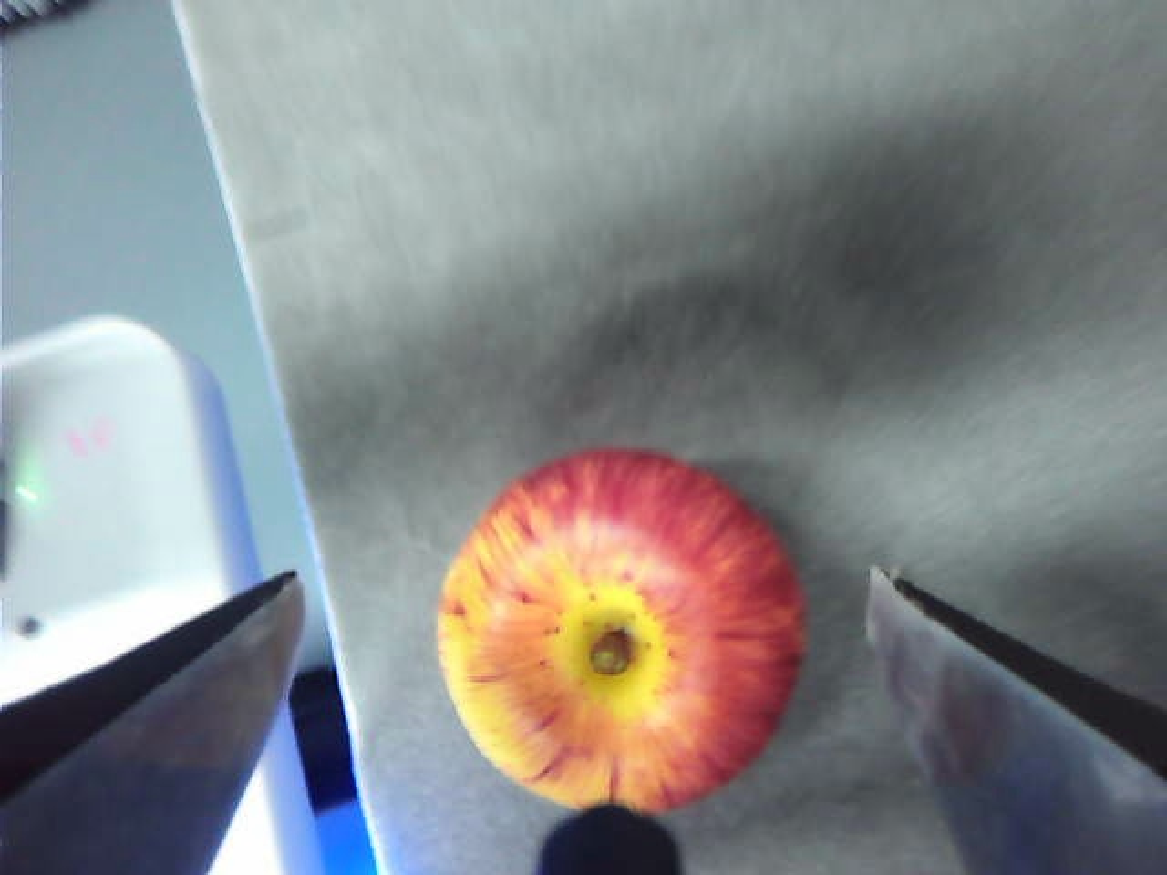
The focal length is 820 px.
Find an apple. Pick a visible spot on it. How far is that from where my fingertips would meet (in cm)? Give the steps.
Where the fingertips would meet: pixel (597, 593), depth ~ 13.4 cm
Apple: pixel (622, 633), depth ~ 15.5 cm
Ahead = object depth - fingertip depth = 15.5 - 13.4 = 2.1 cm
Right of the fingertips ~ 0.5 cm
Down from the fingertips ~ 1.2 cm
Straight-line distance = sqrt(ahead**2 + right**2 + down**2) = sqrt(2.1**2 + 0.5**2 + 1.2**2) = 2.5 cm
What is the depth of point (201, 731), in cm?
9.8
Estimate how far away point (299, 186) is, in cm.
25.8
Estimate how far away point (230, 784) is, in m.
0.10
